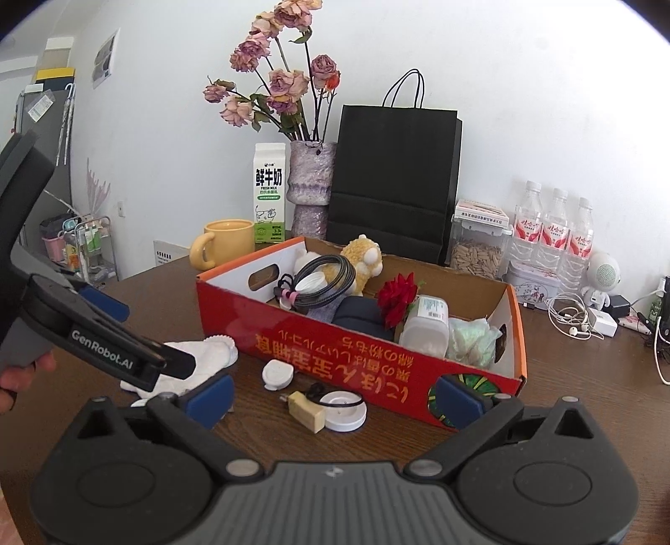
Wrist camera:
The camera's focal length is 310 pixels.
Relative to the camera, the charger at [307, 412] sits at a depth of 22.8 cm.
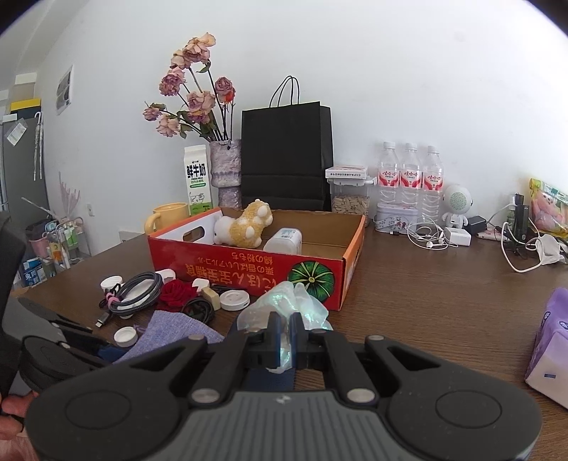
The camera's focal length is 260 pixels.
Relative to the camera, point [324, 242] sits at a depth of 53.3 cm.
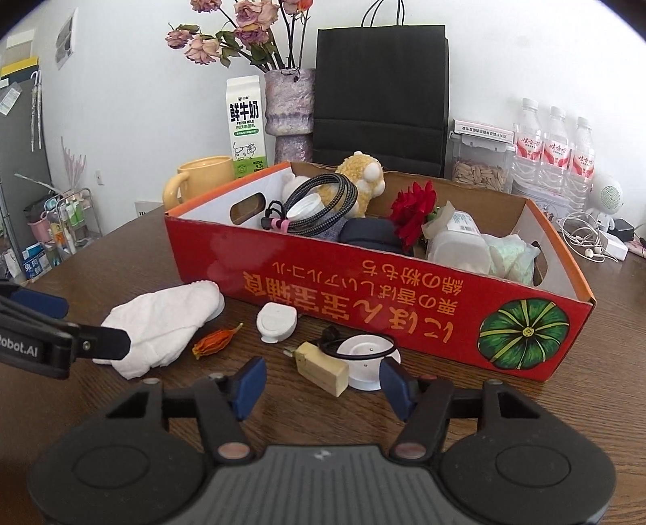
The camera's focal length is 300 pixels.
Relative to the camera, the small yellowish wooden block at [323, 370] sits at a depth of 16.2 cm.
